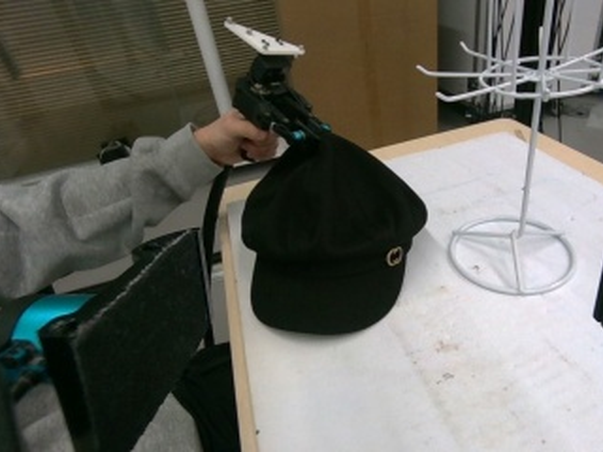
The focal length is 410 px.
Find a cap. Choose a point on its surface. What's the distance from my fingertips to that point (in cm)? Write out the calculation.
Where the fingertips would meet: pixel (389, 249), depth ≈ 11.2 cm
Cap: pixel (334, 245), depth ≈ 39.7 cm
Forward = object depth − fingertip depth = 39.7 − 11.2 = 28.5 cm
Right of the fingertips ≈ -3.1 cm
Down from the fingertips ≈ 1.3 cm
Straight-line distance = √(forward² + right² + down²) = √(28.5² + (-3.1)² + 1.3²) = 28.7 cm
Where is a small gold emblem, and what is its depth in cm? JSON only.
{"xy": [394, 257], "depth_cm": 42.7}
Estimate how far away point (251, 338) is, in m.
0.411
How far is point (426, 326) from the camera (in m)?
0.396
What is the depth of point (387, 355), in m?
0.374
